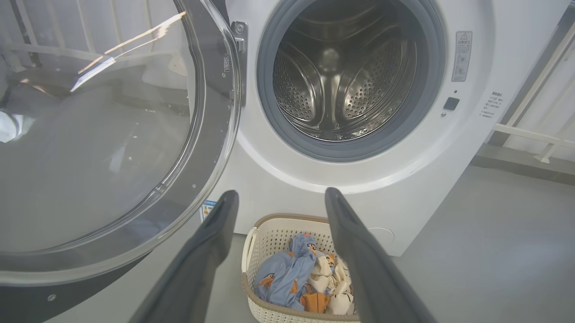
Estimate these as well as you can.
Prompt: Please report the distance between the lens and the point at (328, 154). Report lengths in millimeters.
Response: About 473 mm.

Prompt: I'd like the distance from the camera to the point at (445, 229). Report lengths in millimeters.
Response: 763 mm.

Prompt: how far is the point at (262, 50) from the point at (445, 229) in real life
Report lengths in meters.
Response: Just about 0.842 m.

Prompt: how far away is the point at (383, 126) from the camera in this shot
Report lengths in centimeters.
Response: It's roughly 44.7 cm from the lens.

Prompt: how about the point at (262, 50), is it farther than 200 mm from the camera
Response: Yes.

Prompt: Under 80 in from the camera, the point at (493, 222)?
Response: Yes.

